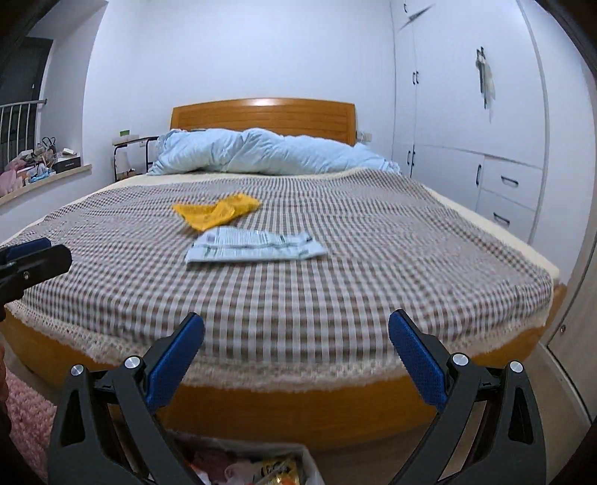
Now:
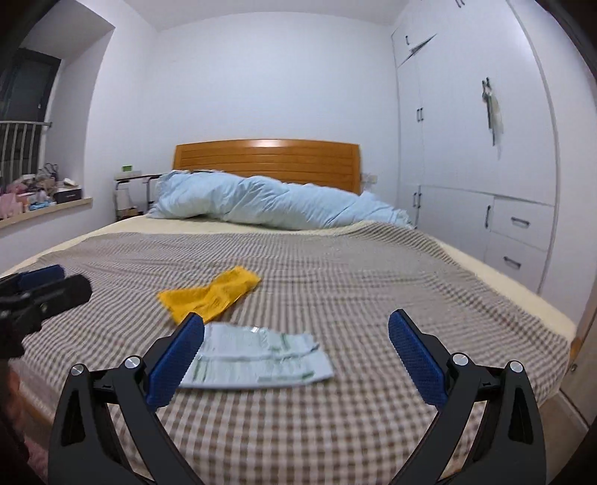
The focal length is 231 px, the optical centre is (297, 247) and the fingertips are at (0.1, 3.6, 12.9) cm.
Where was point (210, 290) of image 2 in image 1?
[217, 206]
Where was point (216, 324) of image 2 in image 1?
[224, 227]
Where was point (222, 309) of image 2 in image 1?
[228, 218]
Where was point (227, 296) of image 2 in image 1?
[232, 208]
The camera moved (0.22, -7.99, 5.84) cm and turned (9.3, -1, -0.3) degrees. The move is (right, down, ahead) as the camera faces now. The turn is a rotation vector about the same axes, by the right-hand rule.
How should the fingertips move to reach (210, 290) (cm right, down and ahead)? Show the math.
Same point in image 1: (217, 206)
Lens distortion: too large to triangulate
Depth ≈ 35.4 cm
Right of the camera ≈ -14.2 cm
Down from the camera ≈ 7.0 cm
Offset = (right, down, depth) - fingertips = (-14.2, 7.0, 35.4) - (0.1, 3.6, 12.9) = (-14.3, 3.4, 22.5) cm
Between the fingers? no
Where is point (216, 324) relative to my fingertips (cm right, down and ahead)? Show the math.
Same point in image 1: (224, 227)
Lens distortion: too large to triangulate
Depth ≈ 29.6 cm
Right of the camera ≈ -11.2 cm
Down from the camera ≈ 10.8 cm
Offset = (right, down, depth) - fingertips = (-11.2, 10.8, 29.6) - (0.1, 3.6, 12.9) = (-11.3, 7.2, 16.7) cm
Between the fingers? no
